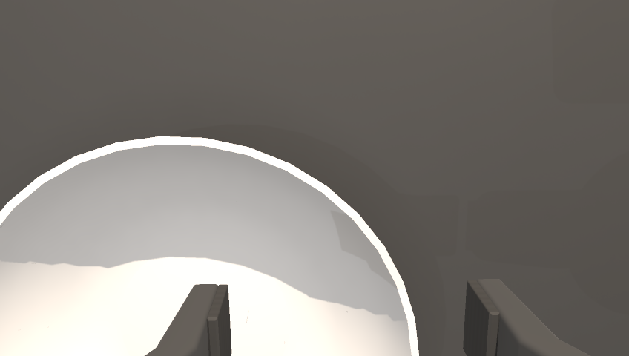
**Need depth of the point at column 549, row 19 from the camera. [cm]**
23

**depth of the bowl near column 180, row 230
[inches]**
10

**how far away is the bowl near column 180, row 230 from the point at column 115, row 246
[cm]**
3

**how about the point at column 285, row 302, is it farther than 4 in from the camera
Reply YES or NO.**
YES

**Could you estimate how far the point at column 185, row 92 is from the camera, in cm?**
24

